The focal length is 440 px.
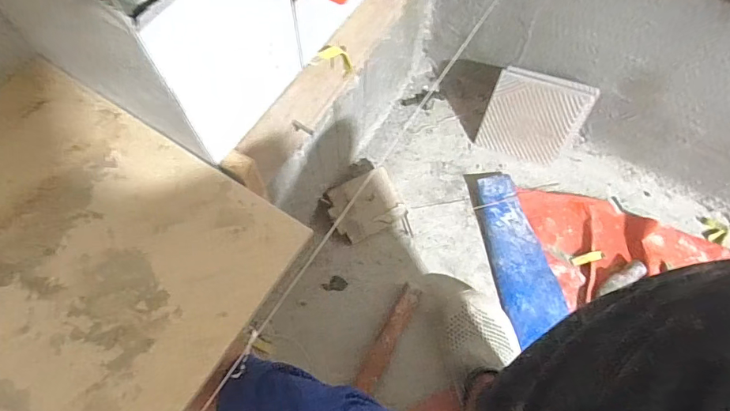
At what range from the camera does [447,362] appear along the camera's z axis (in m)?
0.654

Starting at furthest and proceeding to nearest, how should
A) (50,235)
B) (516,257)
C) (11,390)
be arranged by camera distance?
(516,257)
(50,235)
(11,390)

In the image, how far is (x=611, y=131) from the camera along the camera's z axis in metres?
0.755

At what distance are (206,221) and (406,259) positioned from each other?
1.433 feet

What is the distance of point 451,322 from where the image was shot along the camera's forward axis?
0.653 m

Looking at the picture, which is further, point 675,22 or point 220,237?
point 675,22

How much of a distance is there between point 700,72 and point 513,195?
302 millimetres

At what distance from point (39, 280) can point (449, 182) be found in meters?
0.616

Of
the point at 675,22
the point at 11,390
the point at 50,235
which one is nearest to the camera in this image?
the point at 11,390

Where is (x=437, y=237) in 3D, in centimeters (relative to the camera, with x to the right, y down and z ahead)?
(12.2, 5.4, 75.0)

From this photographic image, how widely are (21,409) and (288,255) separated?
8.05 inches

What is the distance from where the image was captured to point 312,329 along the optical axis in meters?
0.688

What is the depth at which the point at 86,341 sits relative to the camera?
317mm

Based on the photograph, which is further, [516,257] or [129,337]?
[516,257]

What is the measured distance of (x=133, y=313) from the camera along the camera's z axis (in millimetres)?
325

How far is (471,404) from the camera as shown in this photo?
1.910 feet

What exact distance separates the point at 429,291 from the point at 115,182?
48.9 cm

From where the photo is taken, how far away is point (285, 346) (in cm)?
67.1

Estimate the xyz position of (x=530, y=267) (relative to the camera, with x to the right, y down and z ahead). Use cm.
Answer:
(26.6, 10.0, 71.4)

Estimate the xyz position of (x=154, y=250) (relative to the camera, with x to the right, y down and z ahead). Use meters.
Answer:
(-0.162, 0.034, 0.342)

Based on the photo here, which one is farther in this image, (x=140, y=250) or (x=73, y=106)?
(x=73, y=106)

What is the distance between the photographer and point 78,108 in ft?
1.245

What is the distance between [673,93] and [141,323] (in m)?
0.728
